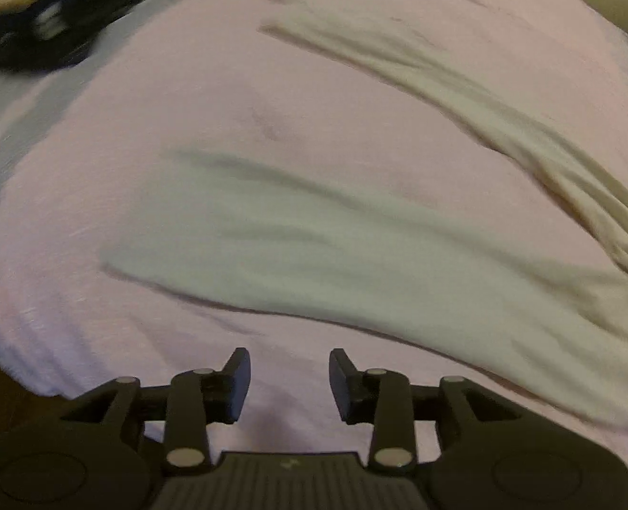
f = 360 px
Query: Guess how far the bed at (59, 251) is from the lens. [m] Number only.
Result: 0.243
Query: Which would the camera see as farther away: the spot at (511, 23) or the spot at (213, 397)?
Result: spot at (511, 23)
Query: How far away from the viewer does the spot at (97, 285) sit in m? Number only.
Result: 0.239
